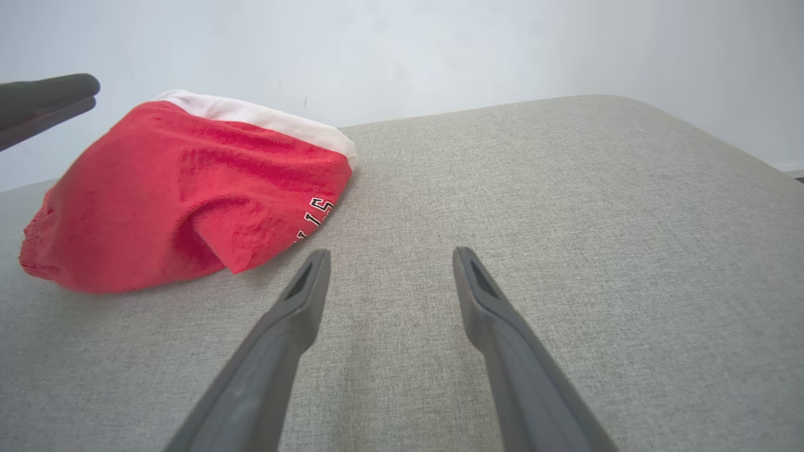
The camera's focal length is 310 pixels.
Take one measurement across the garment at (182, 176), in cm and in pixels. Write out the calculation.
True size ≈ 11.5 cm
Edge pixels: (168, 92), (199, 277)
Size in the image = sqrt((199 - 168)^2 + (277 - 92)^2) = 188 px
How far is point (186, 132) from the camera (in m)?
0.172
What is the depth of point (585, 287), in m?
0.168
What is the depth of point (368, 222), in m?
0.221
